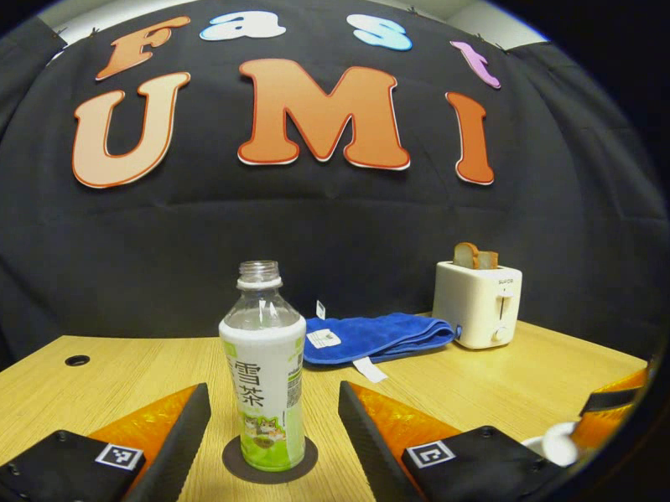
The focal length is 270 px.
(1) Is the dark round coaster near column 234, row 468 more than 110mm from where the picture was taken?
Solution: Yep
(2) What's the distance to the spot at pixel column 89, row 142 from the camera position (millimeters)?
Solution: ~367mm
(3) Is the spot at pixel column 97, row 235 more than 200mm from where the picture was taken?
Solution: Yep
